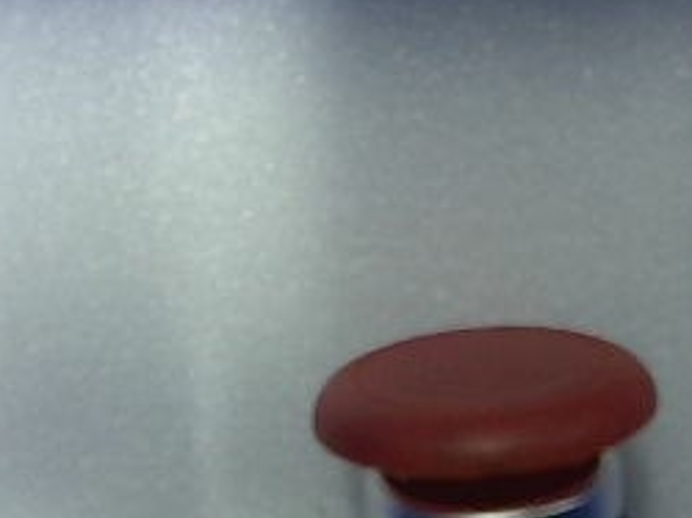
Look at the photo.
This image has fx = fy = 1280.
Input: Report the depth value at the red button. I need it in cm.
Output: 14.6 cm
